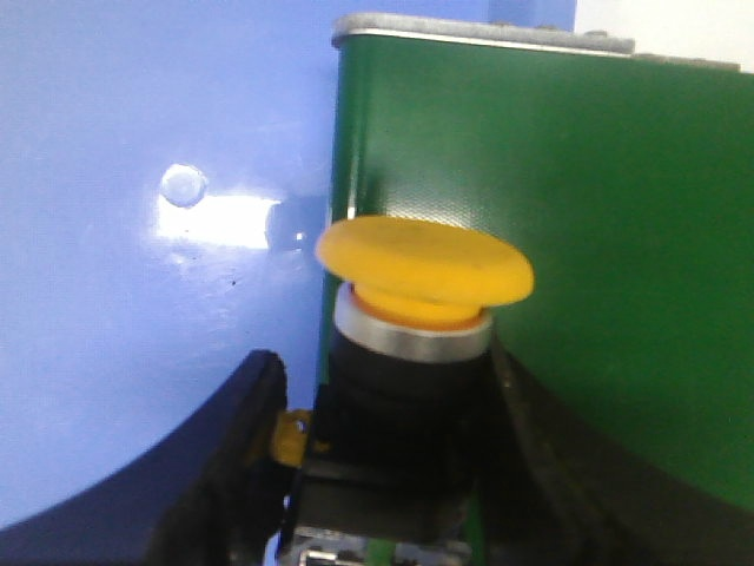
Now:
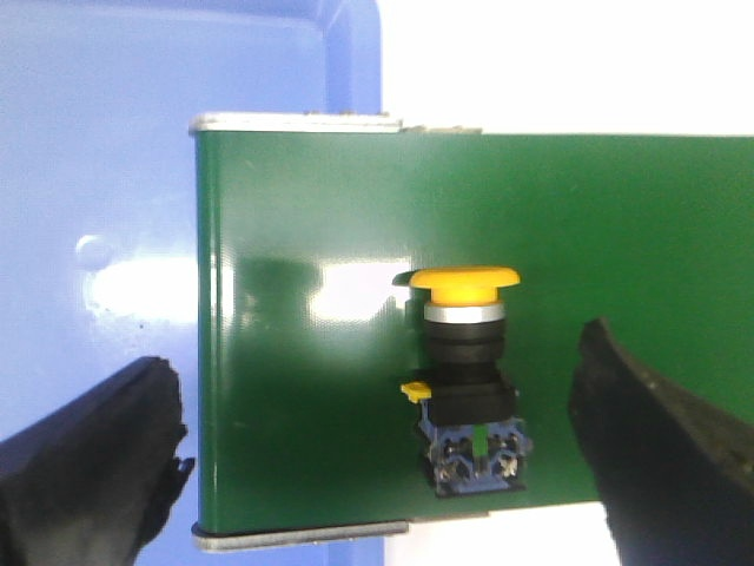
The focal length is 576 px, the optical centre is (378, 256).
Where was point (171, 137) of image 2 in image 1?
[287, 47]
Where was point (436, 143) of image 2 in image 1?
[676, 73]
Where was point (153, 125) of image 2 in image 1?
[267, 29]
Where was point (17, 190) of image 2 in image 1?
[95, 98]
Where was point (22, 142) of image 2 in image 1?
[105, 37]
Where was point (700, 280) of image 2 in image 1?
out of view
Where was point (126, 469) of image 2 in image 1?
on the gripper
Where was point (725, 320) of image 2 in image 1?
out of view
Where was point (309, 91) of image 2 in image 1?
out of view
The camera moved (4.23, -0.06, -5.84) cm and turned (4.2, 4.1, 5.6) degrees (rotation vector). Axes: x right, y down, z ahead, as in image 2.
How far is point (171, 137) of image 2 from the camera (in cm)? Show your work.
In image 1: (287, 47)
Lens distortion: small
Corrected for the turn = (287, 47) rotated by (-4.2, -4.1, -5.6) degrees = (229, 103)
Parallax in x = 229 - 171 = 58 px
Pixels from centre = 229 - 378 = -149 px
Depth = (focal length * move right - pixels from centre * move ahead) / parallax = (576 * 4.23 - (-149) * (-5.84)) / 58 = (2436.48 - 870.16) / 58 = 1566.32 / 58 = 27.0 cm
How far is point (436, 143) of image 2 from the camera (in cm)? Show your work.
In image 1: (676, 73)
Lens distortion: small
Corrected for the turn = (676, 73) rotated by (-4.2, -4.1, -5.6) degrees = (604, 99)
Parallax in x = 604 - 436 = 168 px
Pixels from centre = 604 - 378 = 226 px
Depth = (focal length * move right - pixels from centre * move ahead) / parallax = (576 * 4.23 - 226 * (-5.84)) / 168 = (2436.48 - (-1319.84)) / 168 = 3756.32 / 168 = 22.4 cm
